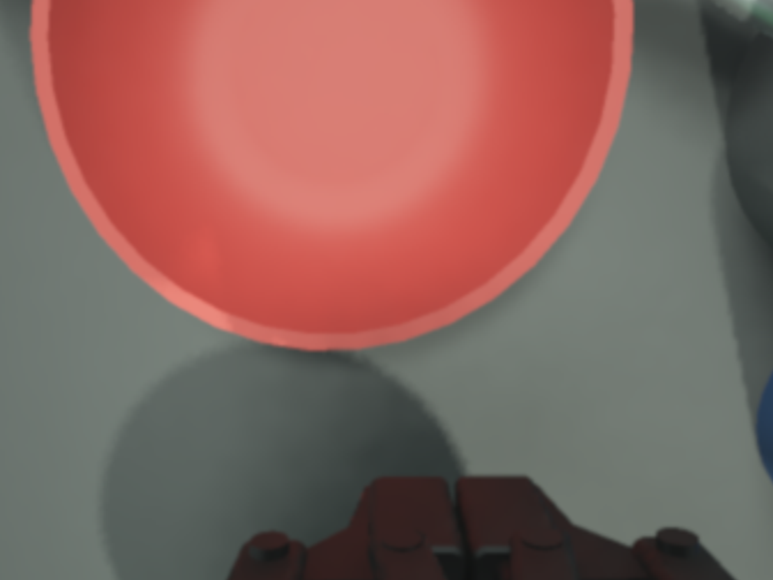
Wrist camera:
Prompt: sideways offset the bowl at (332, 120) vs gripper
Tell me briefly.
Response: From here, 0.020 m to the left.

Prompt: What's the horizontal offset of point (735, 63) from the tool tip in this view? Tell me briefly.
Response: For point (735, 63): 0.060 m to the right.

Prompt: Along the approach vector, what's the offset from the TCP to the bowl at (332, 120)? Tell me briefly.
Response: About 0.064 m, forward only.

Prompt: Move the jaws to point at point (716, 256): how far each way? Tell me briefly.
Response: Move 0.061 m to the right and 0.037 m up.

